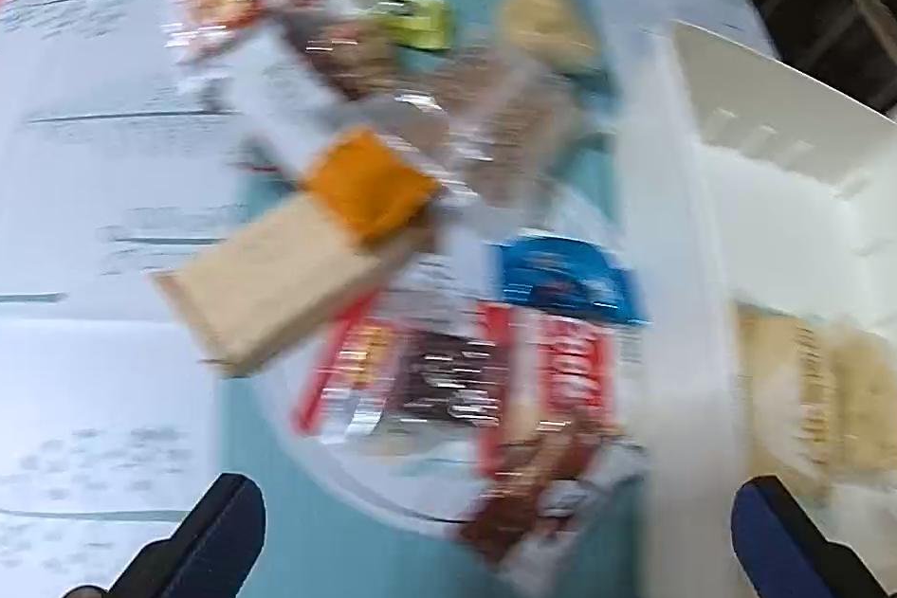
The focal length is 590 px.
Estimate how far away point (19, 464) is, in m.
0.195
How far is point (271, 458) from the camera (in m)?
0.235
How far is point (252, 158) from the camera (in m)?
0.281
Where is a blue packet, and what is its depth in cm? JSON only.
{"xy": [562, 270], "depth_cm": 28.0}
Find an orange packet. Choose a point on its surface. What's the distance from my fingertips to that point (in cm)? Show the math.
Where the fingertips would meet: at (490, 472), depth ≈ 13.1 cm
Orange packet: at (368, 180), depth ≈ 25.4 cm
Forward = object depth - fingertip depth = 25.4 - 13.1 = 12.3 cm
Right of the fingertips ≈ -5.5 cm
Down from the fingertips ≈ -9.7 cm
Distance = √(forward² + right² + down²) = √(12.3² + (-5.5)² + (-9.7)²) = 16.6 cm
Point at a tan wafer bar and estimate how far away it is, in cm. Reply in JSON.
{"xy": [278, 284], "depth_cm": 24.6}
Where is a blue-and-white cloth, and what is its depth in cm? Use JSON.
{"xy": [69, 341], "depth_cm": 22.2}
